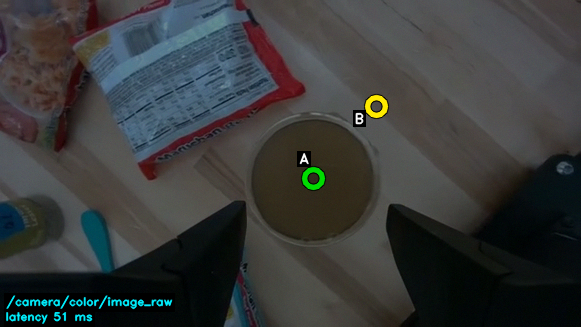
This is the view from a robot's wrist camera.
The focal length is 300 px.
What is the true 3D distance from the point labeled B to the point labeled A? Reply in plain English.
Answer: The estimated distance from the point labeled A to the point labeled B is 128 mm.
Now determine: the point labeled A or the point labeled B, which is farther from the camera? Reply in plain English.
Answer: Looking at the point labeled A and the point labeled B, the one further back is the point labeled B.
